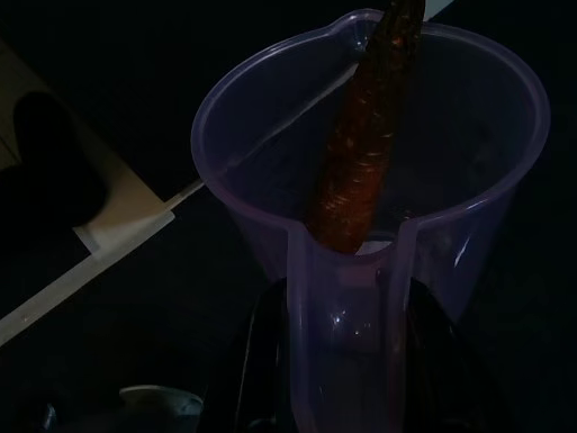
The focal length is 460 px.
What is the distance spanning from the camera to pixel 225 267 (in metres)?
0.603

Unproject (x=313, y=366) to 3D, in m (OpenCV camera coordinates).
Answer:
(0.005, 0.033, 0.099)

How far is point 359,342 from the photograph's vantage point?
0.099 meters

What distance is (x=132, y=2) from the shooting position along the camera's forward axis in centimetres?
29.0

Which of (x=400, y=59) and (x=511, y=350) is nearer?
(x=400, y=59)

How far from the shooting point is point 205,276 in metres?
0.602

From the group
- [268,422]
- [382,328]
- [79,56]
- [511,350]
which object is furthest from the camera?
[511,350]

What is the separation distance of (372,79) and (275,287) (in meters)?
0.062

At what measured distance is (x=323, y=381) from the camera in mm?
100

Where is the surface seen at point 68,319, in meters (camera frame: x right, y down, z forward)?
(-0.286, 0.134, 0.596)

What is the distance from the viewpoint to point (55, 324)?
0.595 m

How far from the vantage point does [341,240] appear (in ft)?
0.434

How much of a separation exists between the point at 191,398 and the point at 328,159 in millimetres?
493

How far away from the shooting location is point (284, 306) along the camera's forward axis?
9.1cm

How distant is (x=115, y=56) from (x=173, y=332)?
0.377m

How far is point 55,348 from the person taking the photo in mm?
588

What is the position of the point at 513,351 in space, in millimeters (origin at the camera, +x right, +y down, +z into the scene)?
(284, 170, 566)

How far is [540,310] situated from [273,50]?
574mm

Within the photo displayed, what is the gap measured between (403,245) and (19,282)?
64.3cm

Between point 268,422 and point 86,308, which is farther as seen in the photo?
point 86,308

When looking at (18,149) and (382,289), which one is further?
(18,149)

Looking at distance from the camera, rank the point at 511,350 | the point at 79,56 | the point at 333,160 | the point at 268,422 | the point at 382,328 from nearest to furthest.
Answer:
1. the point at 268,422
2. the point at 382,328
3. the point at 333,160
4. the point at 79,56
5. the point at 511,350

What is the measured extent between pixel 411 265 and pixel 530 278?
58.0cm
